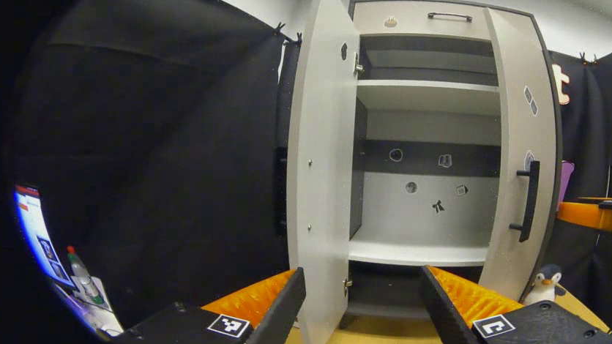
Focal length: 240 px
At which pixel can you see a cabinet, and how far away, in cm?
(428, 142), 64.8cm
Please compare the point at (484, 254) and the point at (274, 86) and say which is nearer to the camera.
point at (484, 254)
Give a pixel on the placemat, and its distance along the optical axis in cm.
not in view
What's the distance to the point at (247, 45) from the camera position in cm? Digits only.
88.8
